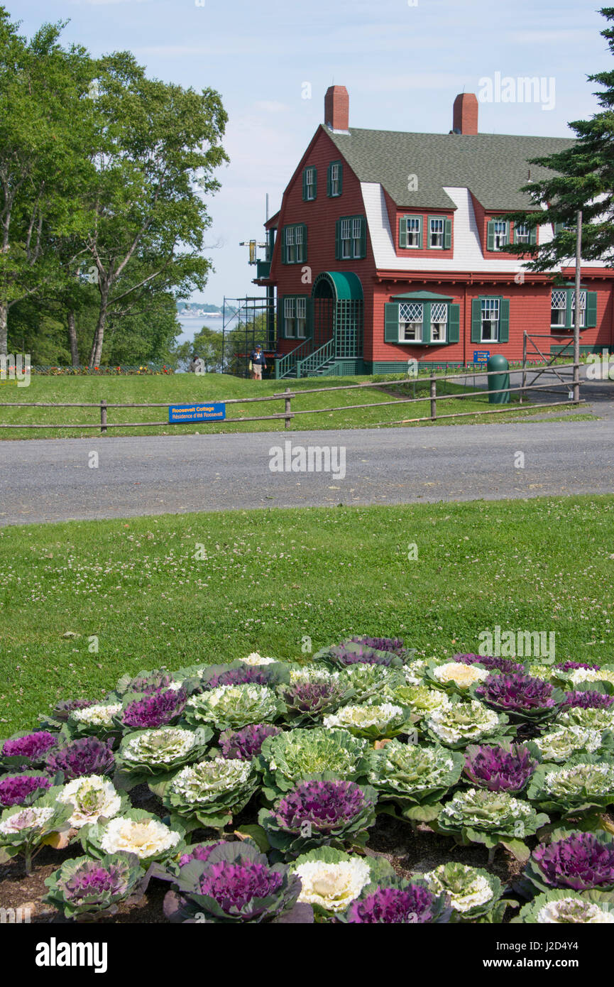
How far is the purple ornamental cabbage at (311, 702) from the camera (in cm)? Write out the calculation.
Endpoints: (283, 701), (352, 692)
Real size ≈ 33.1 cm
Size in pixels = √((352 − 283)² + (701 − 692)²) = 70 px
Focal length ≈ 870 px
Depth = focal length × real size / size in pixels = 870 × 33.1 / 70 = 411.4 cm
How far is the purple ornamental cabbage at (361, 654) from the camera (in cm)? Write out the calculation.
Endpoints: (329, 660), (401, 659)
Real size ≈ 39.7 cm
Size in pixels = √((401 − 329)² + (660 − 659)²) = 72 px
Depth = focal length × real size / size in pixels = 870 × 39.7 / 72 = 479.7 cm
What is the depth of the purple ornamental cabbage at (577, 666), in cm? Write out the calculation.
Endpoints: (556, 667), (599, 665)
Real size ≈ 25.5 cm
Size in pixels = √((599 − 556)² + (667 − 665)²) = 43 px
Depth = focal length × real size / size in pixels = 870 × 25.5 / 43 = 515.9 cm
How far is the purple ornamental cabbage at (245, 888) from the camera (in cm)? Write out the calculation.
Endpoints: (200, 890), (283, 877)
Real size ≈ 26.8 cm
Size in pixels = √((283 − 200)² + (890 − 877)²) = 84 px
Depth = focal length × real size / size in pixels = 870 × 26.8 / 84 = 277.6 cm
